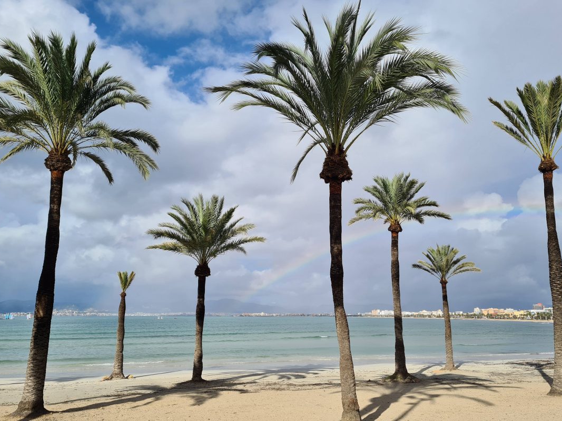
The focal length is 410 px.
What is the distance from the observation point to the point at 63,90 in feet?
41.7

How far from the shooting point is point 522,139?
1575 centimetres

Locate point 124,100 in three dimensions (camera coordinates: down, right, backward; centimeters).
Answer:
(-379, -542, -1420)

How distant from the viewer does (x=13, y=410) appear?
40.0 ft

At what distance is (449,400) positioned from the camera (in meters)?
13.0

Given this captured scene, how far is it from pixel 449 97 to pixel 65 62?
37.3 feet

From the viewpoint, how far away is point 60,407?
12.7 metres

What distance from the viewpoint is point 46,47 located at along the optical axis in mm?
12674

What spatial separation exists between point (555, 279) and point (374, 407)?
26.9 ft

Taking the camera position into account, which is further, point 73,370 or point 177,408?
point 73,370

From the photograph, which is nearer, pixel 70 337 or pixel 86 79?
pixel 86 79

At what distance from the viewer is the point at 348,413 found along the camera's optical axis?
9.56 m

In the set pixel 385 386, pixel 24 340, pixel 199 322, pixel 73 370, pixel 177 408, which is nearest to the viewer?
pixel 177 408

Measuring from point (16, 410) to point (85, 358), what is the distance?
3540 cm

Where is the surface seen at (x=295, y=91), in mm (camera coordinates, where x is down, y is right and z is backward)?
(-3280, 394, -11334)

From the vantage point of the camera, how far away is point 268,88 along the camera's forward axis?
38.2ft

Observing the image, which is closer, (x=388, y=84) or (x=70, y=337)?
(x=388, y=84)

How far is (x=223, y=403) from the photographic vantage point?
1296cm

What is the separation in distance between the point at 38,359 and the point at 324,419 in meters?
8.26

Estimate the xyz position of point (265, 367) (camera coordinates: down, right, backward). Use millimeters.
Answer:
(12581, -1259, -32883)

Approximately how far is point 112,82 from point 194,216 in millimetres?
8674

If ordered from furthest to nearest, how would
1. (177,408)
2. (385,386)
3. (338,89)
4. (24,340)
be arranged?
1. (24,340)
2. (385,386)
3. (177,408)
4. (338,89)

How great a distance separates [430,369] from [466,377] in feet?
23.2
